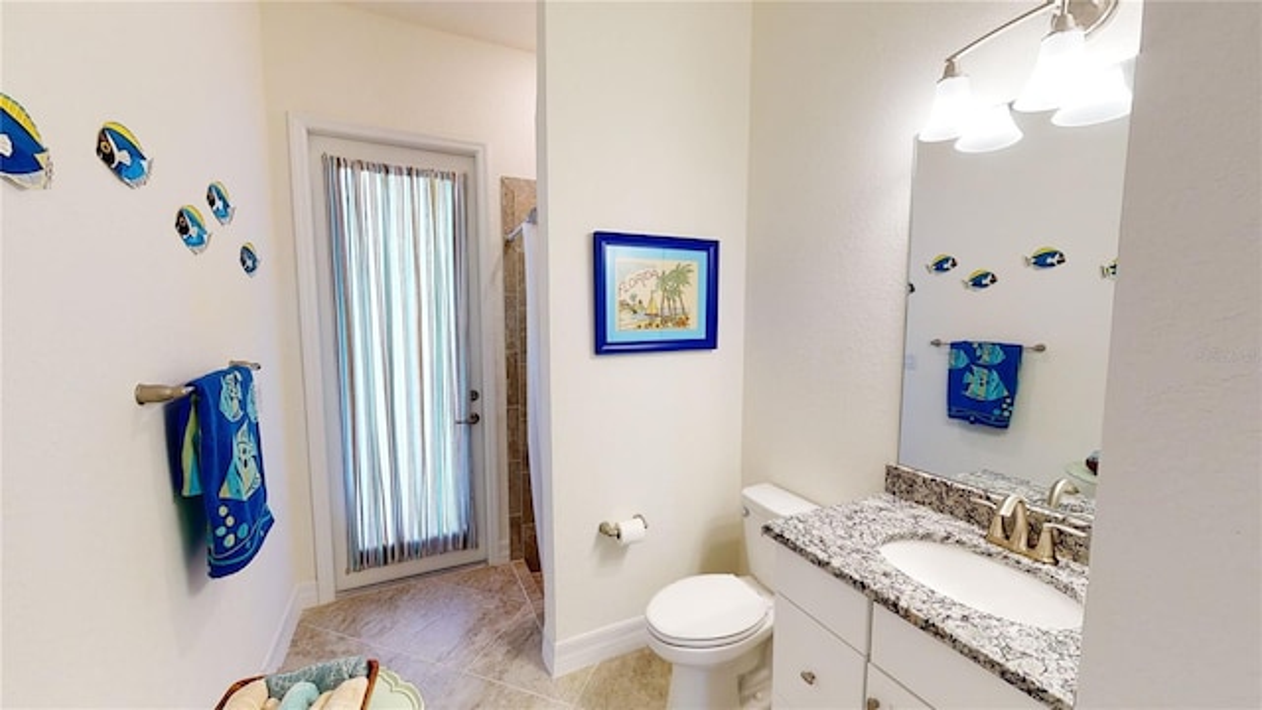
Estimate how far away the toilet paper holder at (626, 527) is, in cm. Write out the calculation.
Edge pixels: (598, 532), (647, 522)
Actual size ≈ 19.6 cm
Size in the image = sqrt((647 - 598)^2 + (532 - 522)^2) = 50 px
Focal length ≈ 500 px
Depth = focal length * actual size / size in the image = 500 * 19.6 / 50 = 196.0 cm
